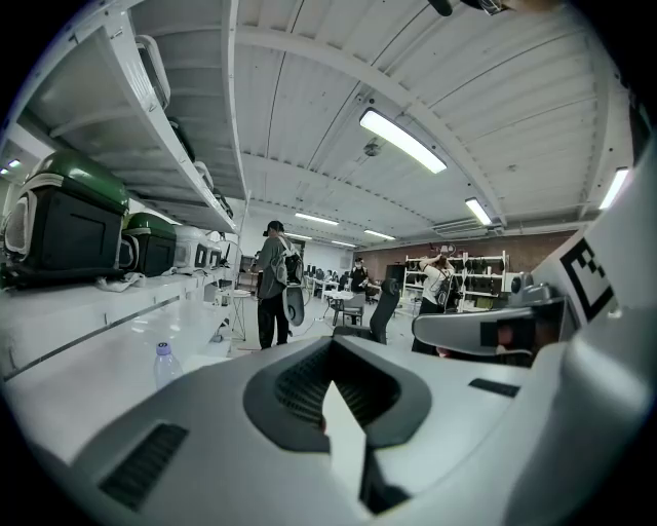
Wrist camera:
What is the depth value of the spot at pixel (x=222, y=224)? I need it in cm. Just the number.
108.2
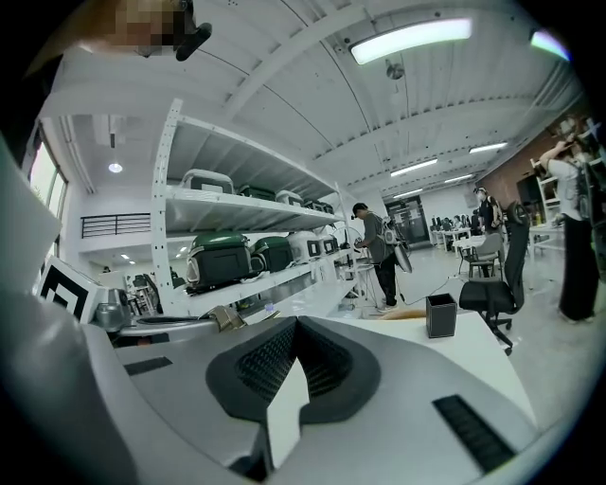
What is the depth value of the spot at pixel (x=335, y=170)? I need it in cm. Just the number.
304.2
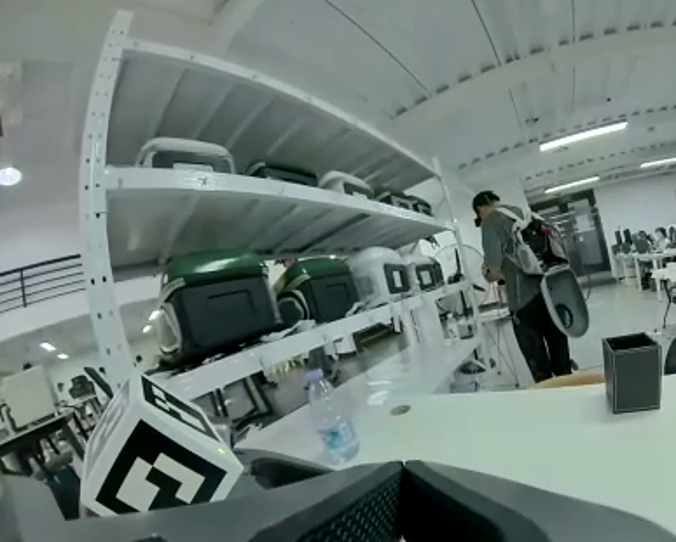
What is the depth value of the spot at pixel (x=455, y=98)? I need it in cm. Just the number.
228.3
